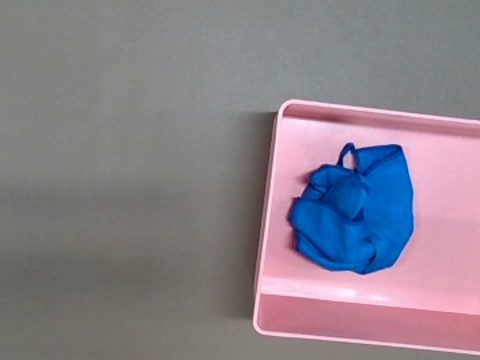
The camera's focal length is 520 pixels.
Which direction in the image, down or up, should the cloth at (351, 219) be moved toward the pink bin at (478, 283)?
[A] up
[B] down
[B]

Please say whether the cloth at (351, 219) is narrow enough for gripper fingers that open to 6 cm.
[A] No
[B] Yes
[A]

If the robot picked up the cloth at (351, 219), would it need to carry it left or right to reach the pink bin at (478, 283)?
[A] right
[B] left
[A]

